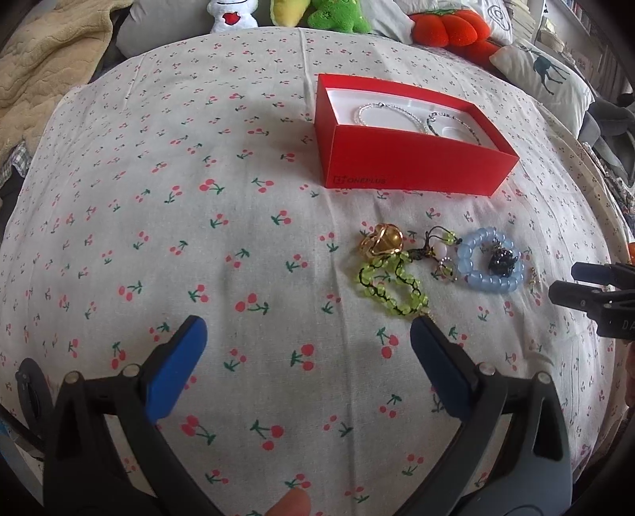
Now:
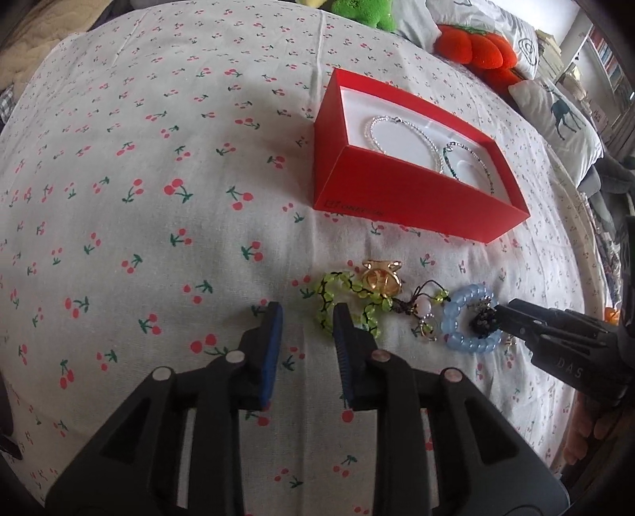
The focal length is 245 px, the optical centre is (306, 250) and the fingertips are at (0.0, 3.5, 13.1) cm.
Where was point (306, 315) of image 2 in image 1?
[336, 265]
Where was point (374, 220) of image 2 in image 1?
[378, 189]
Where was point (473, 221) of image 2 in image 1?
[469, 175]
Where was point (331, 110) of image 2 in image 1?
[322, 108]
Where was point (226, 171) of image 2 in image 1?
[248, 169]
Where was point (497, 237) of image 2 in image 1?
[496, 187]
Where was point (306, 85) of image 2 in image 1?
[300, 95]
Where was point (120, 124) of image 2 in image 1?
[149, 151]
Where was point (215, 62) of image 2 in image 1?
[219, 90]
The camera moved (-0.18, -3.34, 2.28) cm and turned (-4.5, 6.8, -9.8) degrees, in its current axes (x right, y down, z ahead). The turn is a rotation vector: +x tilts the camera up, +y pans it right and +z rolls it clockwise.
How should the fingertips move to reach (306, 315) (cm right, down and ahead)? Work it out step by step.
Same point in image 1: (336, 265)
Lens distortion: small
Without the rotation = (336, 265) rotated by (4.5, -6.8, 9.8) degrees = (306, 248)
Disparity in y = 248 - 315 = -67 px
Pixels from centre = 248 - 250 = -2 px
Depth = (focal length × move down - pixels from centre × move ahead) / disparity = (245 × (-3.34) - (-2) × 2.28) / (-67) = (-818.3 - (-4.56)) / (-67) = -813.74 / (-67) = 12.1 cm
Right of the camera = (x - centre x) × depth / focal length = (306 - 306) × 12.1 / 245 = 0.0 cm
Down from the camera = (y - centre y) × depth / focal length = (315 - 250) × 12.1 / 245 = 3.2 cm
Offset = (right, down, depth) - fingertips = (0.0, 3.2, 12.1) - (0.0, 3.5, 13.1) = (0.0, -0.3, -1.0) cm
Between the fingers? yes
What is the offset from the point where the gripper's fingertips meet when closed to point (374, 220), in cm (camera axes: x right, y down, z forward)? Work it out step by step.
Same point in image 1: (378, 189)
Lens distortion: small
Without the rotation = (378, 189) rotated by (4.5, -6.8, 9.8) degrees = (359, 181)
Disparity in y = 181 - 220 = -39 px
Pixels from centre = 181 - 250 = -69 px
Depth = (focal length × move down - pixels from centre × move ahead) / disparity = (245 × (-3.34) - (-69) × 2.28) / (-39) = (-818.3 - (-157.32)) / (-39) = -660.98 / (-39) = 16.9 cm
Right of the camera = (x - centre x) × depth / focal length = (374 - 306) × 16.9 / 245 = 4.7 cm
Down from the camera = (y - centre y) × depth / focal length = (220 - 250) × 16.9 / 245 = -2.1 cm
Offset = (right, down, depth) - fingertips = (4.7, -2.1, 16.9) - (0.0, 3.5, 13.1) = (4.7, -5.6, 3.8) cm
Between the fingers? no
